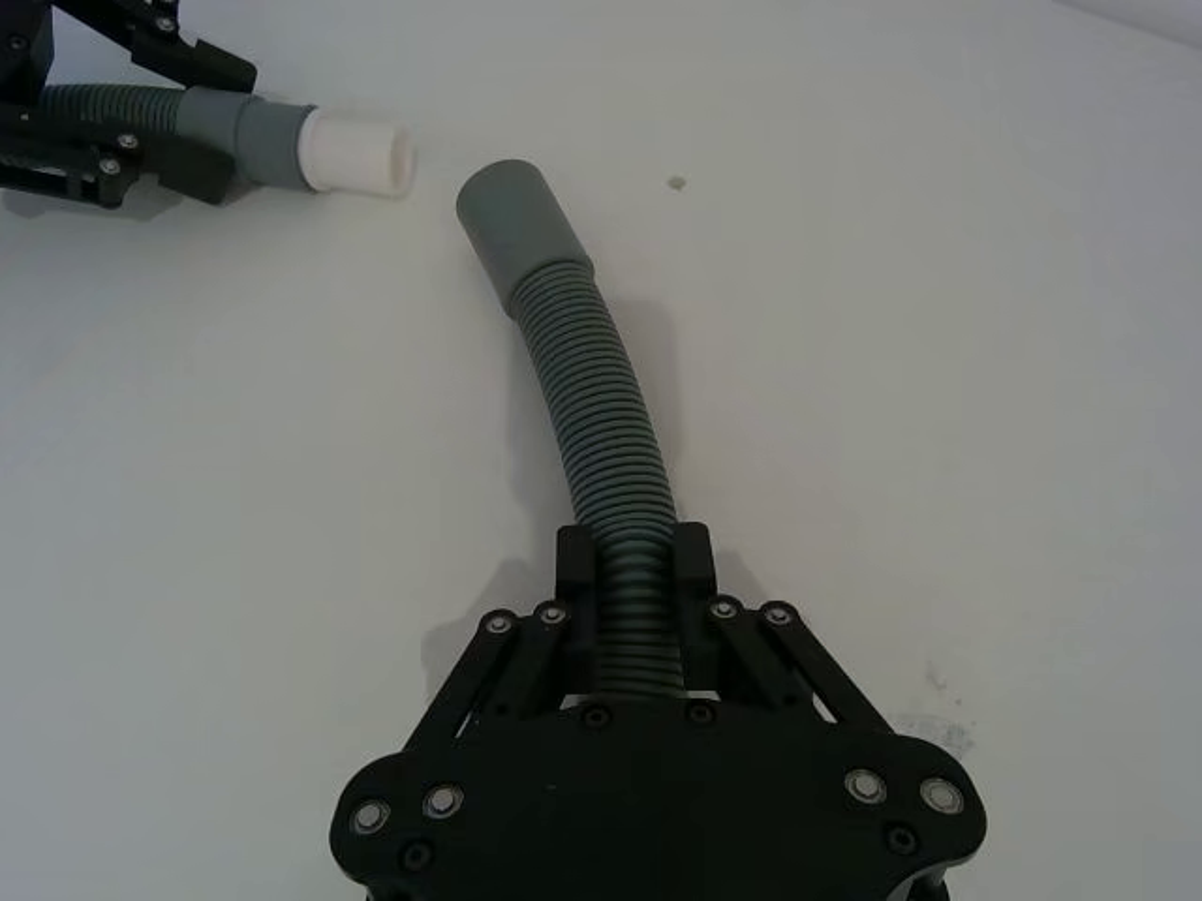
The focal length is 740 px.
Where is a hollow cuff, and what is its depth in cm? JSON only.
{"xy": [509, 220], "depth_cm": 19.1}
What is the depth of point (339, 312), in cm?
21.1
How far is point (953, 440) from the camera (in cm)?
19.3
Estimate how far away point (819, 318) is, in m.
0.208
